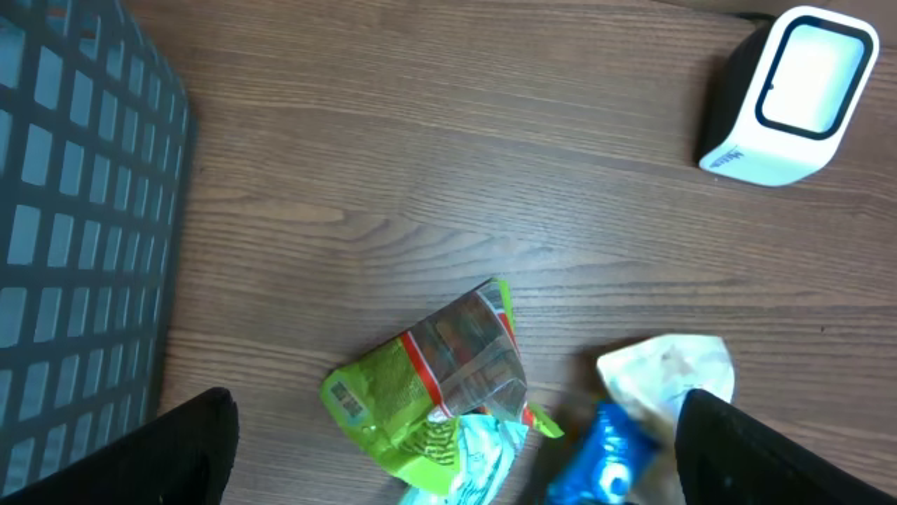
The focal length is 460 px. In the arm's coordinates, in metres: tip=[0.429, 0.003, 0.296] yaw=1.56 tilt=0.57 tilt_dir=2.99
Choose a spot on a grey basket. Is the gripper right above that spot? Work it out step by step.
Grey basket: at (98, 124)
Spot straight below the gripper: (416, 333)
Offset right in the picture ≈ -0.181 m
Offset up in the picture ≈ 0.119 m
Picture right, in the arm's axes = (cos(yaw), sin(yaw)) = (cos(1.56), sin(1.56)) = (0.011, 1.000)
Picture up, in the arm's axes = (-sin(yaw), cos(yaw)) = (-1.000, 0.011)
Move = offset right × picture right + offset up × picture up = -0.181 × (0.011, 1.000) + 0.119 × (-1.000, 0.011) = (-0.121, -0.180) m
New position = tip + move = (0.429, 0.003) + (-0.121, -0.180) = (0.308, -0.177) m
Length of the move = √((-0.121)² + (-0.180)²) = 0.217 m
Lined up (within 0.02 m)? 0.217 ≥ 0.02, so no
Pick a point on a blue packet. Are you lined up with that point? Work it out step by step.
Blue packet: at (618, 450)
Spot straight below the gripper: (416, 333)
Offset right in the picture ≈ 0.148 m
Offset up in the picture ≈ -0.082 m
Picture right, in the arm's axes = (cos(yaw), sin(yaw)) = (cos(1.56), sin(1.56)) = (0.011, 1.000)
Picture up, in the arm's axes = (-sin(yaw), cos(yaw)) = (-1.000, 0.011)
Move = offset right × picture right + offset up × picture up = 0.148 × (0.011, 1.000) + (-0.082) × (-1.000, 0.011) = (0.084, 0.147) m
New position = tip + move = (0.429, 0.003) + (0.084, 0.147) = (0.513, 0.150) m
Length of the move = √(0.084² + 0.147²) = 0.169 m
Lined up (within 0.02 m)? 0.169 ≥ 0.02, so no
